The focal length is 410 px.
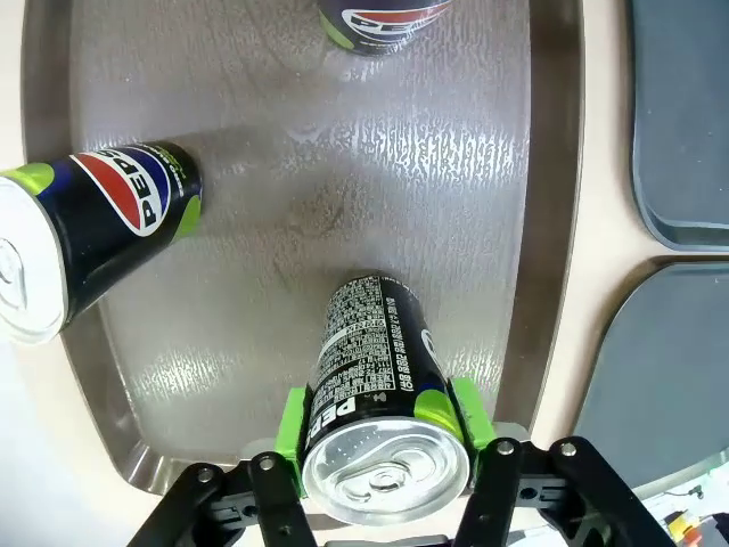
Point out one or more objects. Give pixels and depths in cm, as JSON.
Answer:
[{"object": "brown tray", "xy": [342, 172], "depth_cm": 19.7}, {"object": "can", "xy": [369, 376], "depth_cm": 12.1}]

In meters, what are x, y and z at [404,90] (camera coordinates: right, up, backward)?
(0.019, 0.090, -0.184)

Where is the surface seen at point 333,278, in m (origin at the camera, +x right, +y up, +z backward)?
(-0.016, 0.000, -0.217)

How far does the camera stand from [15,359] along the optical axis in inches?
9.03

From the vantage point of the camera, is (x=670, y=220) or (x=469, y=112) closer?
(x=469, y=112)

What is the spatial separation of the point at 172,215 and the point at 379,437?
11.7 centimetres

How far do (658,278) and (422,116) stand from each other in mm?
193

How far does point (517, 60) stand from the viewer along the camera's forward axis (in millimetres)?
180

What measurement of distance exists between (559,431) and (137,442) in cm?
31.4

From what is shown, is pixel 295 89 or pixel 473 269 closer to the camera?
pixel 295 89

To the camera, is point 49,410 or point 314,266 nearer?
point 314,266

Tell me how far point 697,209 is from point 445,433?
25.2 cm

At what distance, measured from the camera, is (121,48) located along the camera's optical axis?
164mm

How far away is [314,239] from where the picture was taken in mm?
209

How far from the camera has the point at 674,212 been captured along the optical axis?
0.215 m

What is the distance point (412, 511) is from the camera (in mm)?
112

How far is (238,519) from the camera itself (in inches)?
3.86

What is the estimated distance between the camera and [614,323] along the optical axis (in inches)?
9.39
